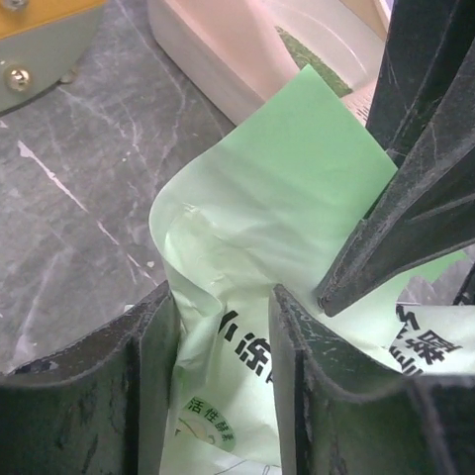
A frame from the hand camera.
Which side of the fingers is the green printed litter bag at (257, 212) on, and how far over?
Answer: right: 0.010 metres
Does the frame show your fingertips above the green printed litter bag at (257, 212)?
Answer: no
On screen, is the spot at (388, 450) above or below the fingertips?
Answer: below
